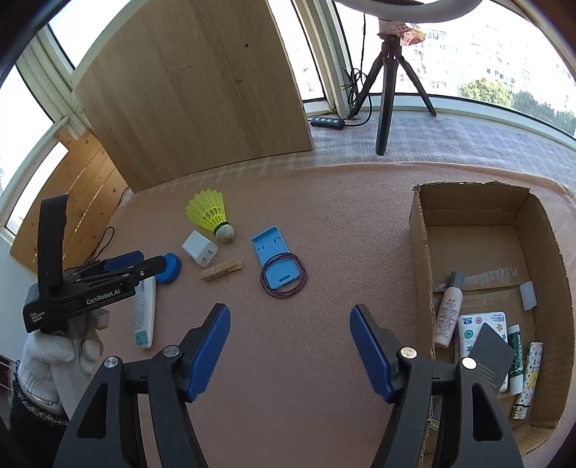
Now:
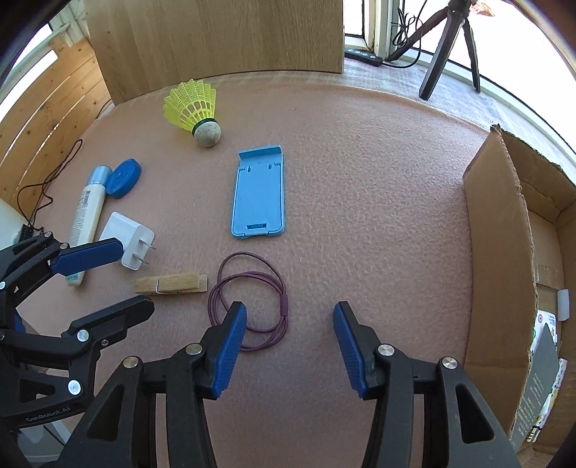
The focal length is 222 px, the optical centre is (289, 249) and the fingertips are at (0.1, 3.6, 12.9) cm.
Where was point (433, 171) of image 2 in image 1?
[384, 228]
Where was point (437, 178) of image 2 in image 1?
[388, 233]
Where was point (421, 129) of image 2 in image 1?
[375, 191]
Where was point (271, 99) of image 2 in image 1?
[263, 192]
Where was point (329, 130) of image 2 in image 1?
[306, 216]
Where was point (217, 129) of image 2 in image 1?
[230, 229]
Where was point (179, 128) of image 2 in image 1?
[202, 226]
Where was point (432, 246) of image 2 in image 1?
[383, 287]
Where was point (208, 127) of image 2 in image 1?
[224, 229]
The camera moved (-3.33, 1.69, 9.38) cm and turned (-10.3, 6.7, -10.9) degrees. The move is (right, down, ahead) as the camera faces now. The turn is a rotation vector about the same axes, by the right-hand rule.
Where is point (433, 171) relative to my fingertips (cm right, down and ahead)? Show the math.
In image 1: (384, 228)
Lens distortion: too large to triangulate
Estimated depth ~ 15.0 cm
Right of the camera ~ 12.1 cm
Down from the camera ~ -6.6 cm
From the fingertips = (right, down, depth) - fingertips = (12.1, -6.6, 15.0) - (0.1, 3.6, 12.9) = (12.0, -10.2, 2.1) cm
Is that point where the fingertips would close? no
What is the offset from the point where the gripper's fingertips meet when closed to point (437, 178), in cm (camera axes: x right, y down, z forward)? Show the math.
In image 1: (388, 233)
Lens distortion: too large to triangulate
Estimated depth ~ 14.7 cm
Right of the camera ~ 12.3 cm
Down from the camera ~ -5.9 cm
From the fingertips = (right, down, depth) - fingertips = (12.3, -5.9, 14.7) - (0.1, 3.6, 12.9) = (12.2, -9.5, 1.8) cm
Is that point where the fingertips would close? no
